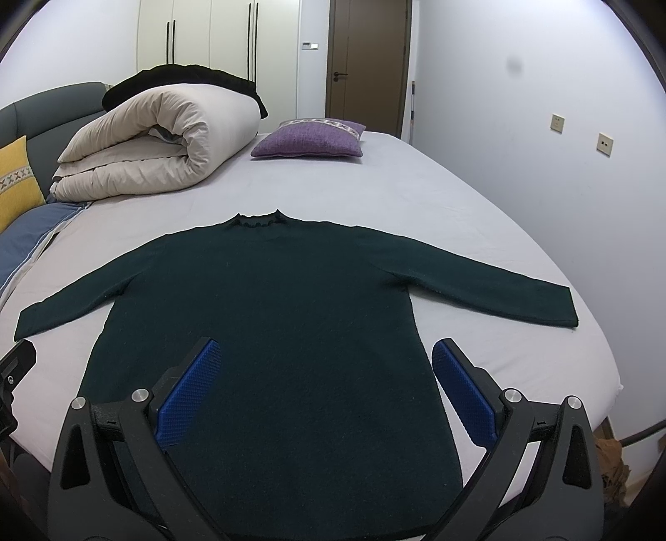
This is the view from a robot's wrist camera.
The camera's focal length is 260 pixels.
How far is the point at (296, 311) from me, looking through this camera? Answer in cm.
The depth is 33 cm.

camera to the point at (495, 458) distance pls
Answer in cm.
The point at (495, 458) sits about 4 cm away.

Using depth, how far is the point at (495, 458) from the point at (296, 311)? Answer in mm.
It comes to 303 mm.

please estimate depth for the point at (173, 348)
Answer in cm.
About 27 cm from the camera.

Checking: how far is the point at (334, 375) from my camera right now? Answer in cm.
Approximately 26 cm.

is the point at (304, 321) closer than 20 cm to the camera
no

